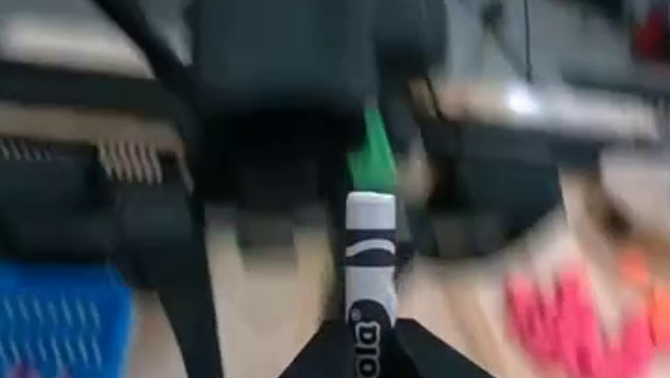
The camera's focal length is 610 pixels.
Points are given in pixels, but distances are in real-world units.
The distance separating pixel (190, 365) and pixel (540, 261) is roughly 0.376 metres.
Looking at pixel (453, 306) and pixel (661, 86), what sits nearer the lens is pixel (453, 306).
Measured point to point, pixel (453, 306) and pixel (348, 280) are 0.334 metres apart.
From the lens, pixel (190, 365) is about 0.172 metres away.
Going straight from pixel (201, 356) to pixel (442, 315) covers 0.267 metres.
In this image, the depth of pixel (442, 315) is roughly 0.412 metres.
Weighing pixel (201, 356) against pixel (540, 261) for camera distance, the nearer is pixel (201, 356).
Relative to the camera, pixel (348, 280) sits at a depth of 0.103 metres.
